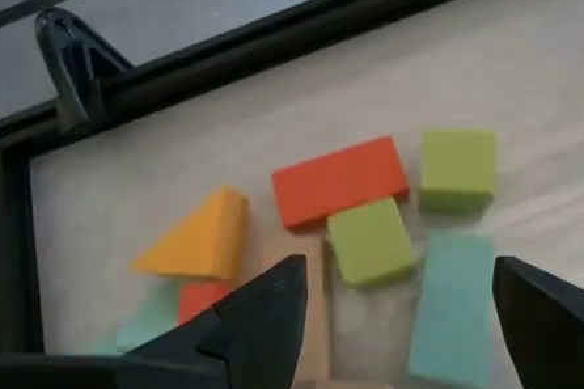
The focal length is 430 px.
Q1. If a robot sorting these two by position mixed up its rule and ordered them left-to-right instead of right-to-left, which comes first, the yellow block at 199,252 or the green block at 371,244?
A1. the yellow block

Q2. Suppose the yellow block at 199,252 got nudged directly toward the green block at 371,244. Would it move to the left or right in the image?
A2. right

